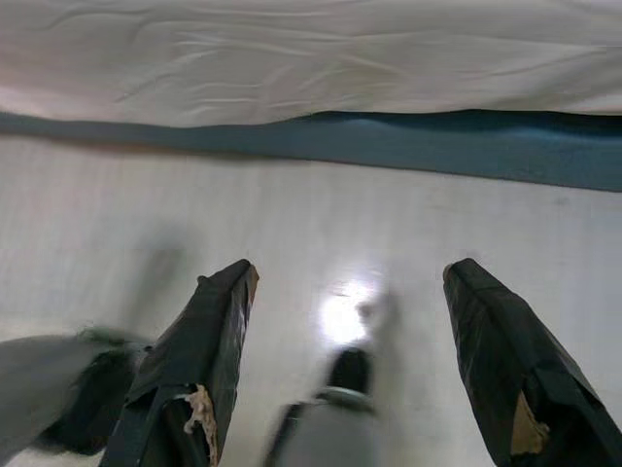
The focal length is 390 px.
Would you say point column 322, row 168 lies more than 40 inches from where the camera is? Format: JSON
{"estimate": false}
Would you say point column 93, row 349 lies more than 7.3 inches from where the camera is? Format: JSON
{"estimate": true}
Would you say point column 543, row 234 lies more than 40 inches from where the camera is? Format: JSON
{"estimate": false}
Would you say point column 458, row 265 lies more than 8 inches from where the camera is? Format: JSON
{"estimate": false}
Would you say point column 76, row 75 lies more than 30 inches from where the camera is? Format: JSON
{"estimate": false}
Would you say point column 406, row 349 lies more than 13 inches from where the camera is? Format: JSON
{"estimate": true}
